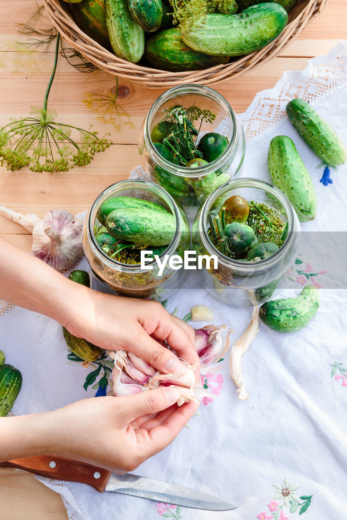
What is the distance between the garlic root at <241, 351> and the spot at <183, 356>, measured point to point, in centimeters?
Roughly 6.7 cm
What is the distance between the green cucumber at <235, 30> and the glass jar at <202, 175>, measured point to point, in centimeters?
Roughly 15.0 cm
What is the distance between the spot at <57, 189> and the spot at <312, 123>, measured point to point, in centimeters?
Roughly 29.1 cm
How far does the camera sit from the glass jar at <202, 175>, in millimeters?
Roughly 600 mm
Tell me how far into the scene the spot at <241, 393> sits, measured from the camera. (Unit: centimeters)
Roughly 64.5 cm
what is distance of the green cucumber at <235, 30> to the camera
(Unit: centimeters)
Roughly 61.7 cm
